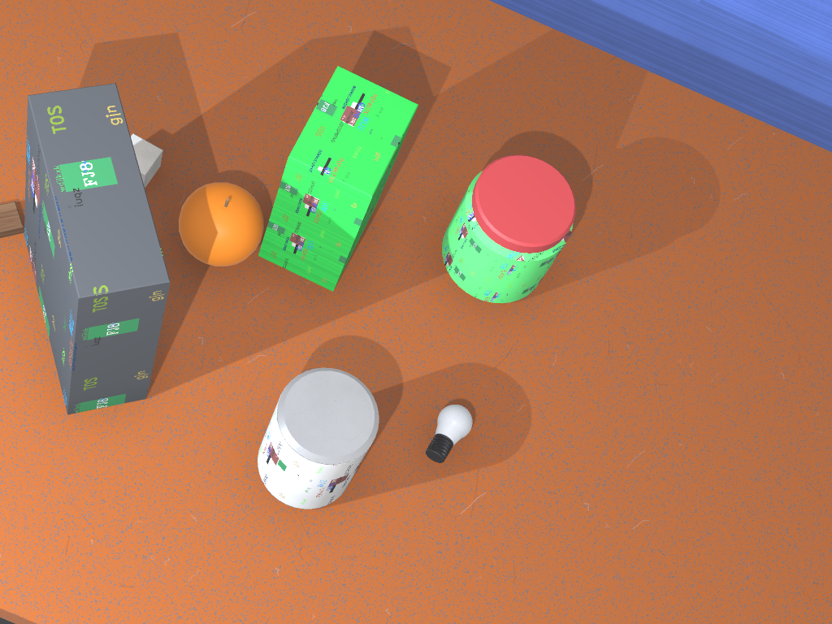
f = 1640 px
**Question:** Estimate the true distance between the can at (x=317, y=438) and the box at (x=335, y=177).
[A] 0.6 ft [B] 0.2 ft [C] 0.1 ft [D] 0.3 ft
**Answer:** [A]

**Question:** Could you check if the spot at (x=488, y=90) is closer to the camera than 2.4 ft?
[A] No [B] Yes
**Answer:** [A]

**Question:** Camera distance of the spot at (x=625, y=140)?
[A] 4.8 ft [B] 2.5 ft
**Answer:** [A]

**Question:** Can you measure the spot at (x=342, y=136) to the jar at (x=509, y=228)?
[A] 0.5 ft [B] 0.7 ft
**Answer:** [A]

**Question:** Compute the depth of the can at (x=317, y=438) in camera coordinates.
[A] 1.9 ft [B] 0.4 ft [C] 0.9 ft [D] 3.8 ft
**Answer:** [D]

